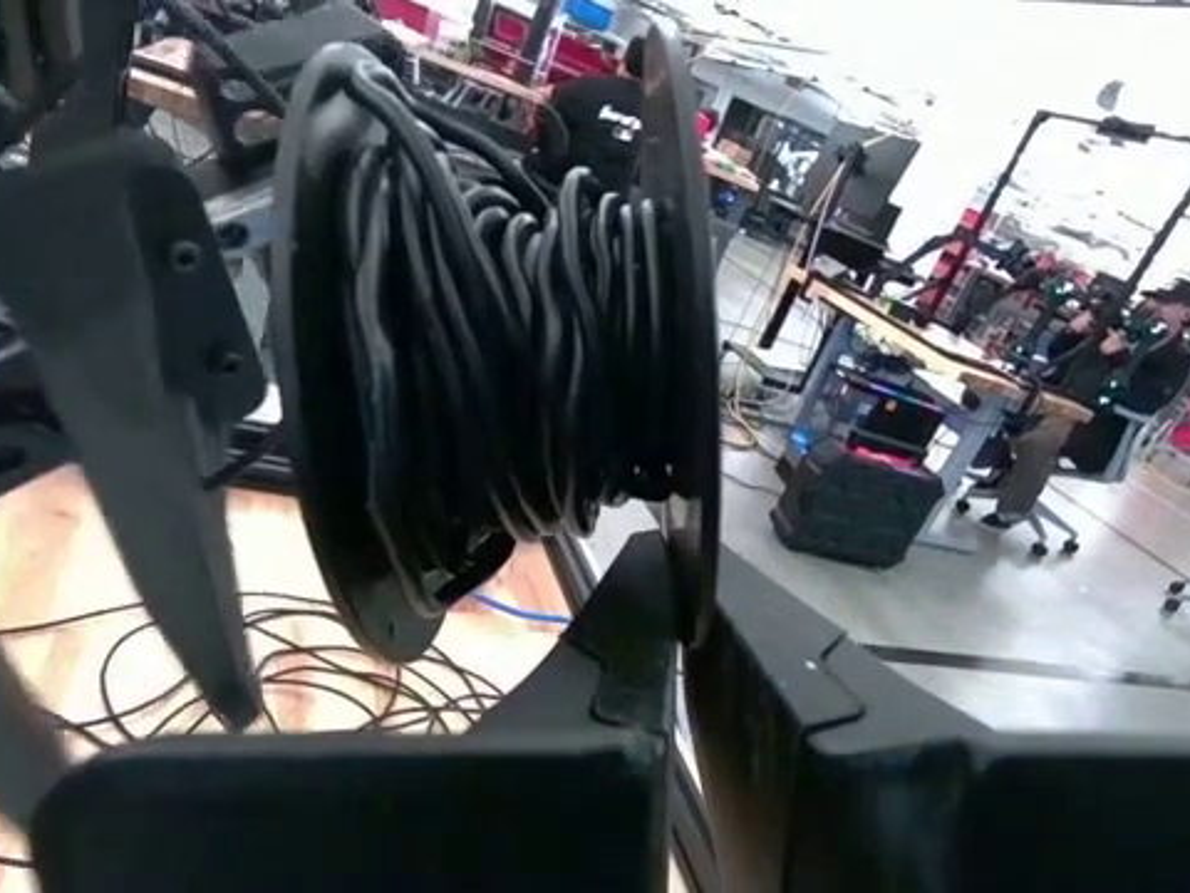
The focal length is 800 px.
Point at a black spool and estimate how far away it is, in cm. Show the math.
Pixel: (410, 546)
Edge pixels: (276, 357), (712, 333)
Size in the image = sqrt((712 - 276)^2 + (357 - 333)^2) = 437 px
Physical size: about 4.8 cm
Distance from the camera = focal length * physical size / size in the image = 800 * 4.8 / 437 = 8.8 cm
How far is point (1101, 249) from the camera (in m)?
3.215
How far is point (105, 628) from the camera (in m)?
0.424
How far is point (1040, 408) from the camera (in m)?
2.984
